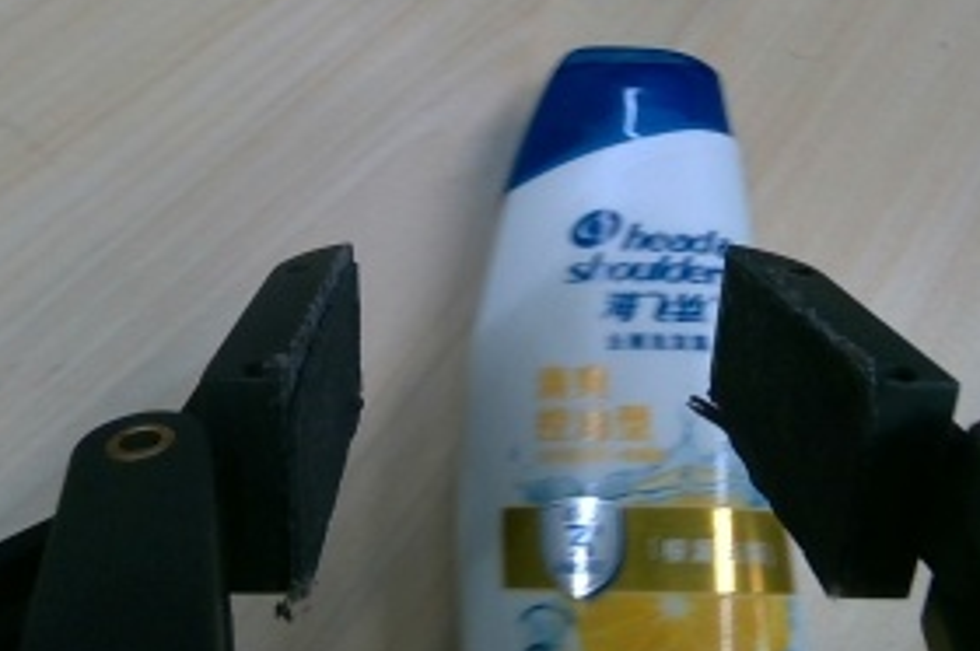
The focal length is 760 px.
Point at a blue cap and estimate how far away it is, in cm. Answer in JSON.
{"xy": [624, 92], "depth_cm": 16.2}
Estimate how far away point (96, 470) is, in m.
0.063
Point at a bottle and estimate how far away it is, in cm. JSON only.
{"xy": [624, 554], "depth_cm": 12.1}
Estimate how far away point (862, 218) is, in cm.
19.9
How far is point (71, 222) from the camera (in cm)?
17.0
